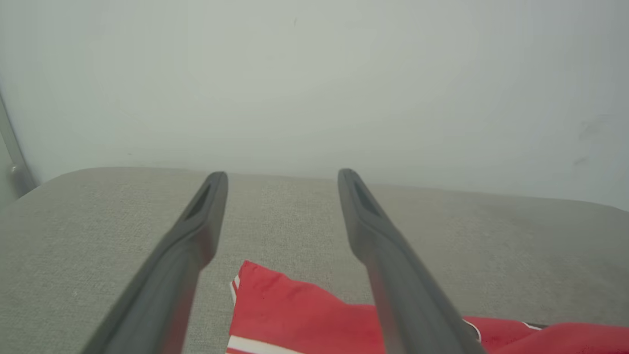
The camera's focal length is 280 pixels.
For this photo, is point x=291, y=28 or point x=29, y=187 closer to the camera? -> point x=291, y=28
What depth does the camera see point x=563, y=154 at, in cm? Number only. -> 70.5
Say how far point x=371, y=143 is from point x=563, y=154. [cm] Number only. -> 48.4
